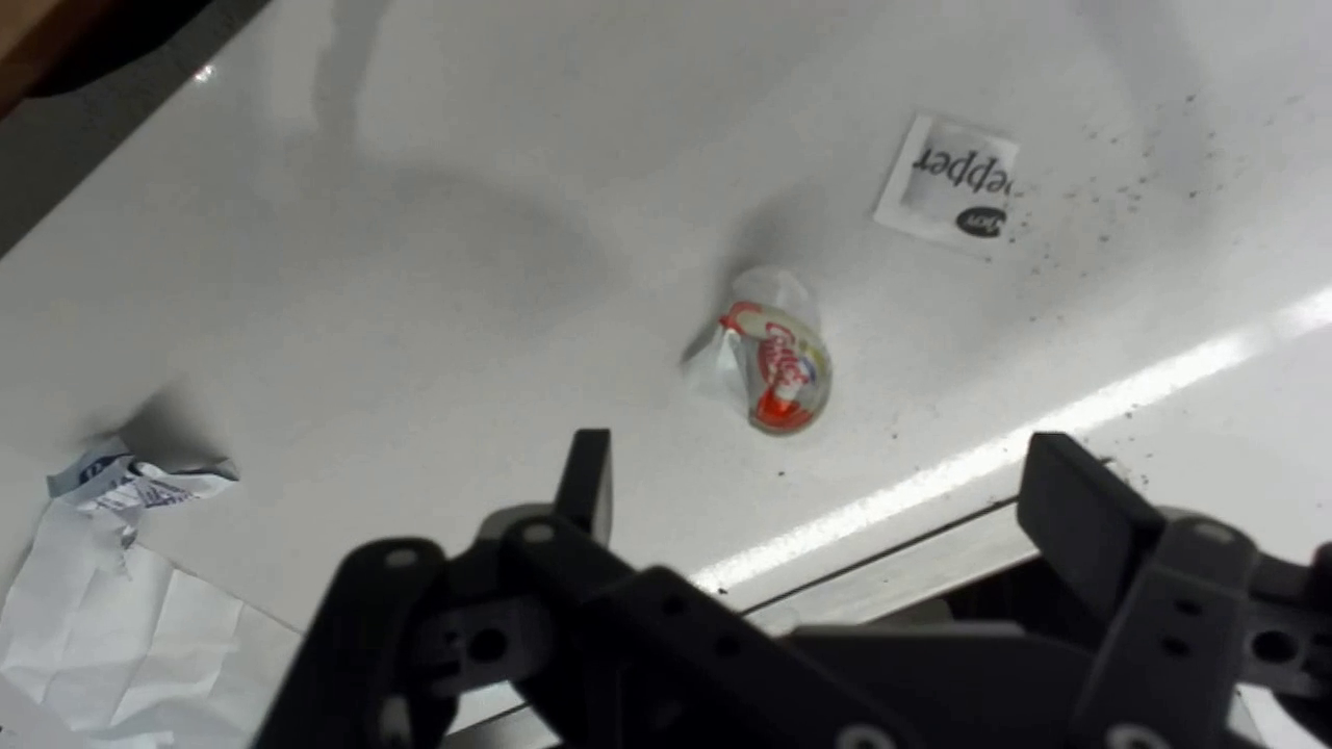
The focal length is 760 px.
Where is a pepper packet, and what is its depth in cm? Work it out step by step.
Pixel: (950, 181)
Endpoints: (893, 163), (1009, 204)
Apparent size = sqrt((1009 - 893)^2 + (204 - 163)^2) = 123 px
Physical size ≈ 2.8 cm
Distance = focal length * physical size / apparent size = 760 * 2.8 / 123 = 17.3 cm
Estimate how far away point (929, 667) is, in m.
0.09
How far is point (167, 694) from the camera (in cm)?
27.4
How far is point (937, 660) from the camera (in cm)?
9.1
